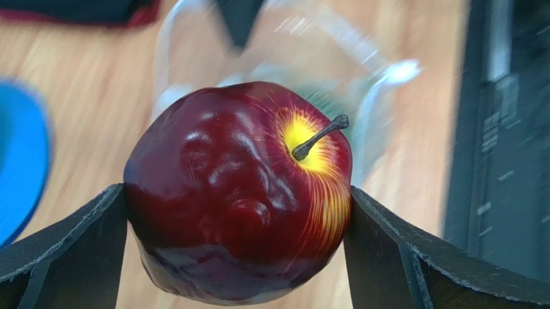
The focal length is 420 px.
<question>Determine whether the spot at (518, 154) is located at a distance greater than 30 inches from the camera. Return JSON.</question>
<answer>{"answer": false}</answer>
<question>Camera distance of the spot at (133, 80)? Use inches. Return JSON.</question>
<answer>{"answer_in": 21.6}</answer>
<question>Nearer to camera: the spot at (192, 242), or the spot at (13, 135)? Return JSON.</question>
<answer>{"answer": "spot at (192, 242)"}</answer>
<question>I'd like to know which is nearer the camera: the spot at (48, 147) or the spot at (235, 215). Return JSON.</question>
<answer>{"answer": "spot at (235, 215)"}</answer>
